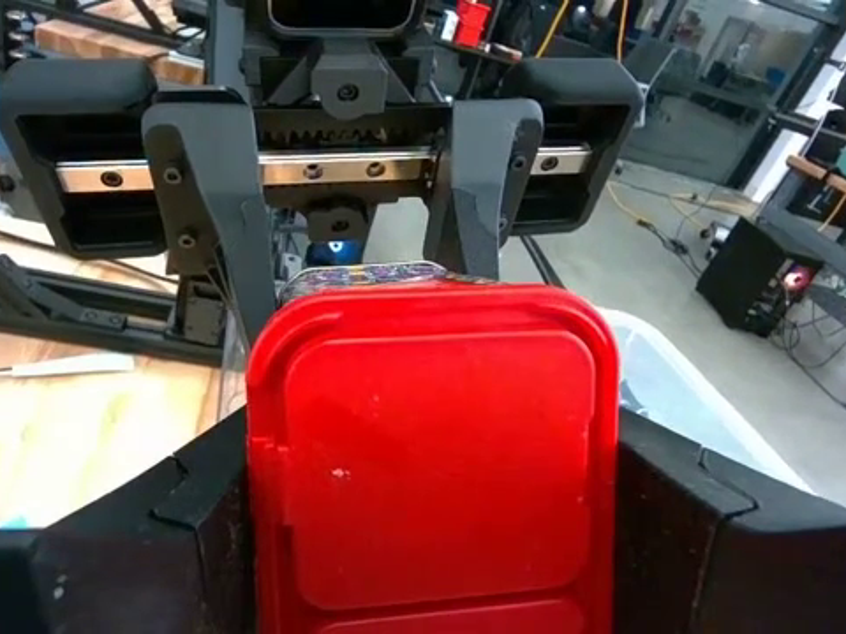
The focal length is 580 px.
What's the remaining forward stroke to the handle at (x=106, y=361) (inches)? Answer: 13.1 inches
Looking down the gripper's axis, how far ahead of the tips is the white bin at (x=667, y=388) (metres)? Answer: 0.299 metres
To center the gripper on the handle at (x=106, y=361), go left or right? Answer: Left
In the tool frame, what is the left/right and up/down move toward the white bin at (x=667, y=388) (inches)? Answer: Right by 8.4 inches, down by 6.0 inches
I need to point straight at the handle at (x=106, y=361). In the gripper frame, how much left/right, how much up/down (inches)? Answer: Left by 9.2 inches, down by 5.8 inches
